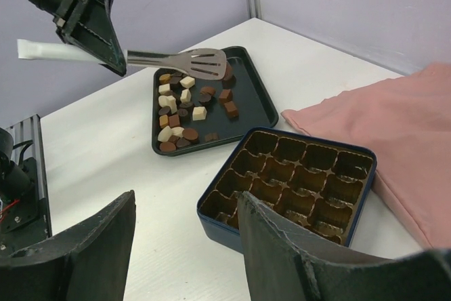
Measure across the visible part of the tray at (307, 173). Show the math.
Real size ≈ 18.5 cm
Opposite edges: (213, 181), (360, 211)
Size in pixels = sqrt((360 - 213)^2 + (211 - 181)^2) = 150 px
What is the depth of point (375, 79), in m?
0.557
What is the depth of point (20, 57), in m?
0.383
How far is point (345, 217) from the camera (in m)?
0.351
